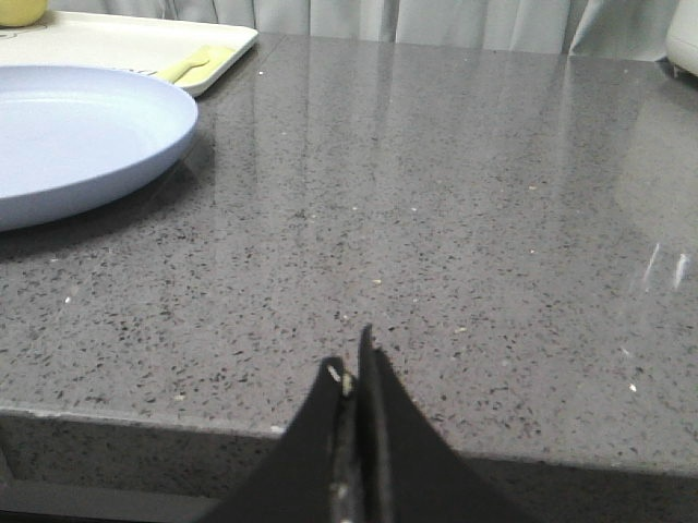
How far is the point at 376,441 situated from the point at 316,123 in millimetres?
368

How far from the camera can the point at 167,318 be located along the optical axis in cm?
21.9

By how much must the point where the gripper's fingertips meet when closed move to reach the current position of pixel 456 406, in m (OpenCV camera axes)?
(0.036, 0.023, 0.072)

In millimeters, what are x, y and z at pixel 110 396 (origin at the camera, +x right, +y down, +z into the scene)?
(-80, 50, 184)

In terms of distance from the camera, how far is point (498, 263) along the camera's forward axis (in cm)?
26.8

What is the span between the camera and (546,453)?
0.17 m

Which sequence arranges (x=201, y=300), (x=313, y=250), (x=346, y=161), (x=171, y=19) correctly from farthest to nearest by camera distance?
1. (x=171, y=19)
2. (x=346, y=161)
3. (x=313, y=250)
4. (x=201, y=300)

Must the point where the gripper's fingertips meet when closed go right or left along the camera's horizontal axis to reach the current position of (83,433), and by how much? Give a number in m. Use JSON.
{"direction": "left", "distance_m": 0.089}

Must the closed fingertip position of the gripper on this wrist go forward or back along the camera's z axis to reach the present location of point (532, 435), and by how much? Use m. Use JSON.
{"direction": "forward", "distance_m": 0.064}

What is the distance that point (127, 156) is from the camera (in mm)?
341

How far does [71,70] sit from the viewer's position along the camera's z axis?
0.40 metres

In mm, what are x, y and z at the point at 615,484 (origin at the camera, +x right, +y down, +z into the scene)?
(87, 76, 174)

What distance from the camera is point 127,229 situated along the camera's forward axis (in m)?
0.27

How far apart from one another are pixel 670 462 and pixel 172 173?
0.946ft

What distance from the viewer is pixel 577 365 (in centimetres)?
21.0

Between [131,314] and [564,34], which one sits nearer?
[131,314]

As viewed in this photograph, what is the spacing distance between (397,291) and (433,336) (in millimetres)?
32

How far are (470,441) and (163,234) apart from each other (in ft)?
0.58

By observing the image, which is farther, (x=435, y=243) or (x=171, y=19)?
(x=171, y=19)

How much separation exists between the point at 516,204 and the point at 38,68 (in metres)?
0.35

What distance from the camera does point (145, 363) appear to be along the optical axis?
0.20 metres

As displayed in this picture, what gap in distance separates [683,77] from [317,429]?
71.0 centimetres

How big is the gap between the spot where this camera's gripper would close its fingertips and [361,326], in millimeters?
105

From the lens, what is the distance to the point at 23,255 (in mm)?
250

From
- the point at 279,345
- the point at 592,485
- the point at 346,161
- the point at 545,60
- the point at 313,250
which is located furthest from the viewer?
the point at 545,60

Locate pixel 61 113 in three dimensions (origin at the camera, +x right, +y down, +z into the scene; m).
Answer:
(-0.203, -0.096, 0.387)

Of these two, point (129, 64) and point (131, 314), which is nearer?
point (131, 314)
